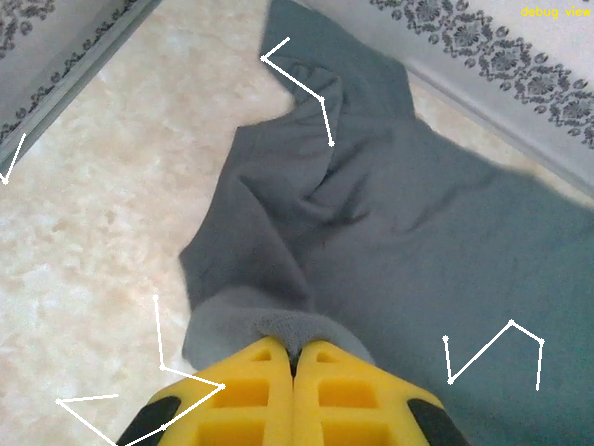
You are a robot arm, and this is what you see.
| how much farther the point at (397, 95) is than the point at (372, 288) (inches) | 3 |
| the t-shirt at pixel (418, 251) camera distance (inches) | 17 |
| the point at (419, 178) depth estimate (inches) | 18 |
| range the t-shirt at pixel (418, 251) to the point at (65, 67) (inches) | 18 |
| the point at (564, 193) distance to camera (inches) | 21 |
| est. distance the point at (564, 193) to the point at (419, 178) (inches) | 10 |
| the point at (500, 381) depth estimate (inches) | 17 |
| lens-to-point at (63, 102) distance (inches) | 16 |
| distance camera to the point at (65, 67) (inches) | 16 |
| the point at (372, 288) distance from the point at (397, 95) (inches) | 10 |
